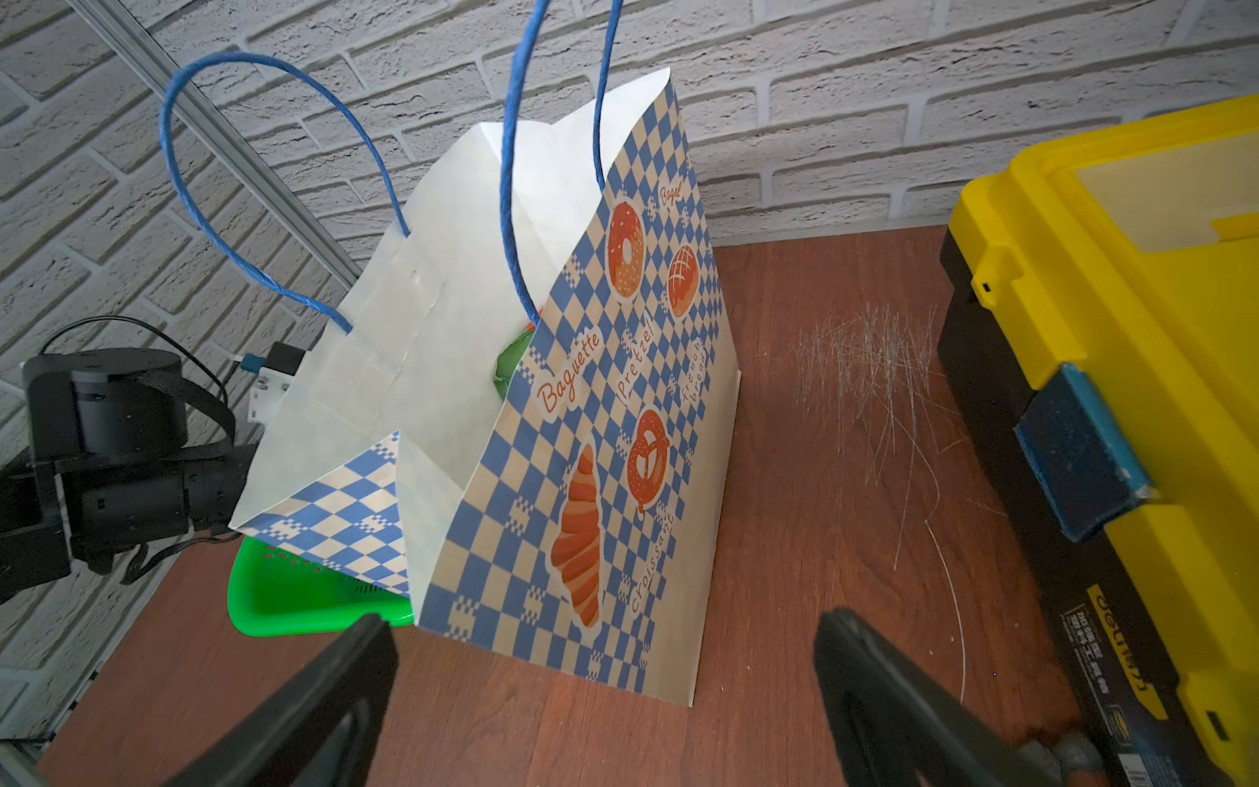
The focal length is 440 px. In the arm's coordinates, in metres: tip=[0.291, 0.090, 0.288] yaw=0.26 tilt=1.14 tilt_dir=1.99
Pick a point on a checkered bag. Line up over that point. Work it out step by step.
Checkered bag: pixel (531, 512)
Spot straight below the gripper: (746, 714)
Error right in the picture ≈ -0.044 m
Error up in the picture ≈ 0.047 m
Picture right, in the arm's axes = (cos(yaw), sin(yaw)) = (cos(0.26), sin(0.26)) = (0.966, 0.257)
Picture up, in the arm's axes = (-sin(yaw), cos(yaw)) = (-0.257, 0.966)
Move = error right × picture right + error up × picture up = -0.044 × (0.966, 0.257) + 0.047 × (-0.257, 0.966) = (-0.055, 0.034) m
New position = tip + move = (0.291, 0.090) + (-0.055, 0.034) = (0.236, 0.124) m
Length of the move = √((-0.055)² + 0.034²) = 0.065 m
Lined up already (within 0.02 m)? 0.065 ≥ 0.02, so no
